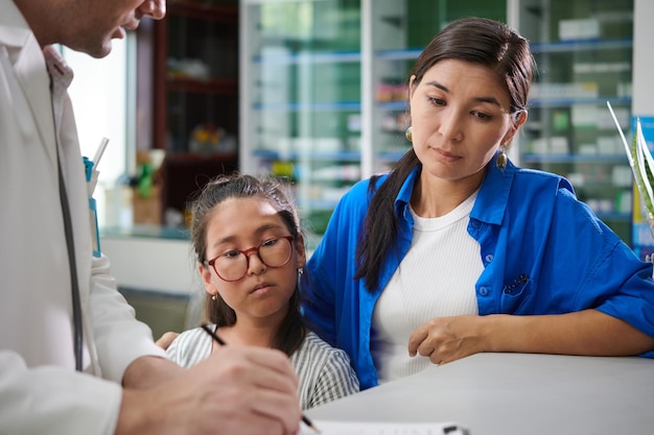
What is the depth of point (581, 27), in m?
5.527
